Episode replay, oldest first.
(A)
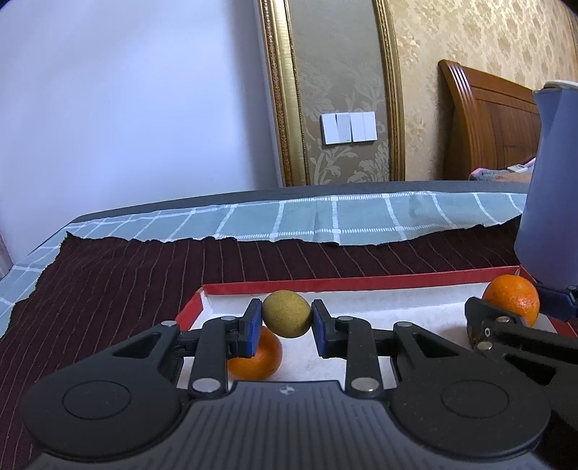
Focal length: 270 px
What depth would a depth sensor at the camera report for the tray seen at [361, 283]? 21.9 centimetres
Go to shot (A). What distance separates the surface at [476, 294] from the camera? 20.7 centimetres
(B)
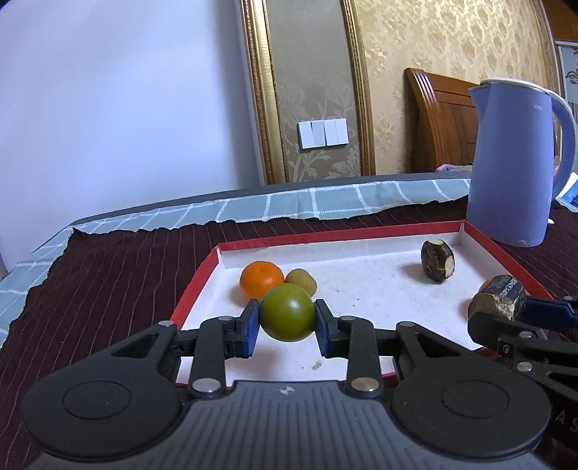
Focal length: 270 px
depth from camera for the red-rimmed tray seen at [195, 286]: 24.6 centimetres
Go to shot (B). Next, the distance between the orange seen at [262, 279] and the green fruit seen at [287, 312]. 11.1 centimetres
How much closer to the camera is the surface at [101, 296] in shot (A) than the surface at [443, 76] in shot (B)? 59.6 centimetres
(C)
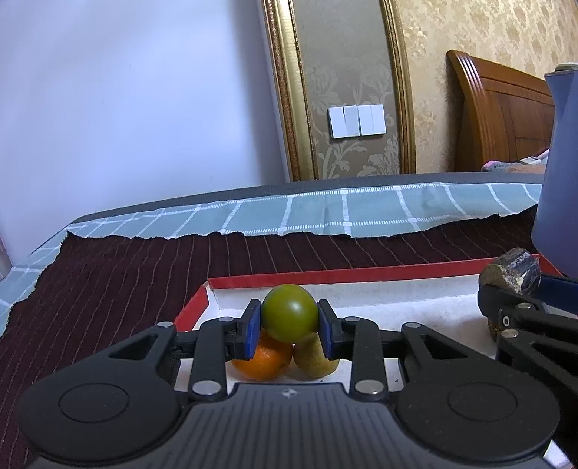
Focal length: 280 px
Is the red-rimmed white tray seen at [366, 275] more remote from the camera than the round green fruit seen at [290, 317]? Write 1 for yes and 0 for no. 1
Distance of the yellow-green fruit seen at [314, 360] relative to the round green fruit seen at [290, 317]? 4.6 centimetres
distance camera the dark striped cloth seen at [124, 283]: 30.3 centimetres
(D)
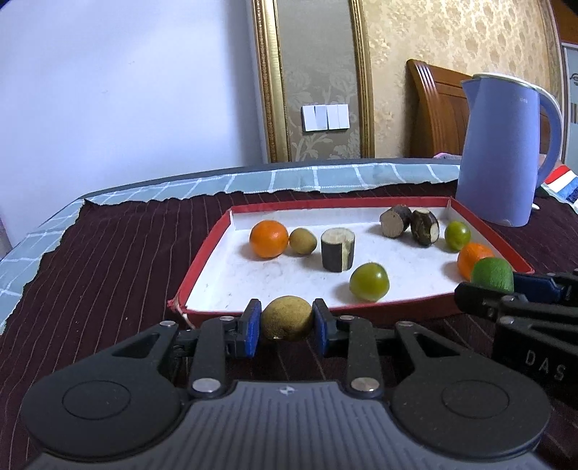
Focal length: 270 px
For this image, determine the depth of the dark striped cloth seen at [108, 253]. 34.1 centimetres
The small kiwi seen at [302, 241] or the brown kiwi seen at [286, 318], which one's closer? the brown kiwi
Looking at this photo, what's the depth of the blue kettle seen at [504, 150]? 28.1 centimetres
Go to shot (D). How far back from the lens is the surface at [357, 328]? 9.6 centimetres
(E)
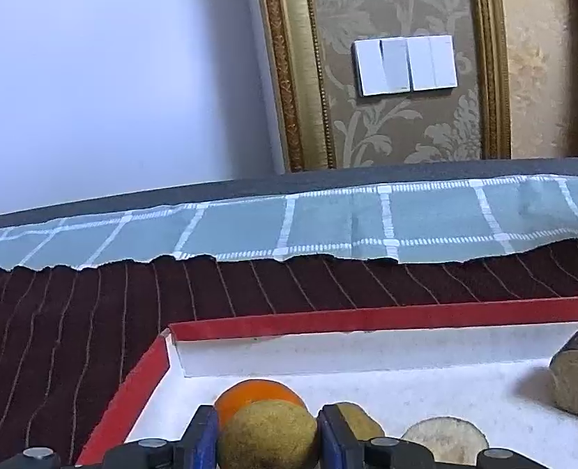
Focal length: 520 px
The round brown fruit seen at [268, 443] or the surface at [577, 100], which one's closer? the round brown fruit seen at [268, 443]
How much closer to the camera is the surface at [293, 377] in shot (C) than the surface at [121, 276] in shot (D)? 12.2 centimetres
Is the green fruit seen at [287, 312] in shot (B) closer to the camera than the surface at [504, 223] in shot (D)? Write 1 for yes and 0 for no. 1
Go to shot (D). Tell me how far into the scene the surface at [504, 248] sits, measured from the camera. 22.2 centimetres
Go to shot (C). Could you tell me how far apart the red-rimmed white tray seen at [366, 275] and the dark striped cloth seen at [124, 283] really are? 28.3 centimetres
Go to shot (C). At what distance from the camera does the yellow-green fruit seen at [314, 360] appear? 15.9 centimetres
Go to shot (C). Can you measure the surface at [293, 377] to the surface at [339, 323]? 8.2 centimetres
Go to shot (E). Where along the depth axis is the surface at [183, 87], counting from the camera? 83.6 centimetres
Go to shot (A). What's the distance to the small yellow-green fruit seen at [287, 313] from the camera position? 13.7 centimetres
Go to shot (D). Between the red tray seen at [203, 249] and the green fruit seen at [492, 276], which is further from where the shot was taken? the red tray
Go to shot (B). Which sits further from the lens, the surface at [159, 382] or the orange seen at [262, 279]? the orange seen at [262, 279]
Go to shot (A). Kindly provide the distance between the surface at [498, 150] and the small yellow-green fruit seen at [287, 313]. 110.6 centimetres
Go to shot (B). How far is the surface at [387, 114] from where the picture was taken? 92.8 centimetres
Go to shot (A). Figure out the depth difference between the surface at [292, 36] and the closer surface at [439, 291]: 38.2 centimetres
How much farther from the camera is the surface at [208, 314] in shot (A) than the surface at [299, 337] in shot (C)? 9.6 centimetres
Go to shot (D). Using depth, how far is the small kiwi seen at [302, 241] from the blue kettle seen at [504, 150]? 32.6 centimetres
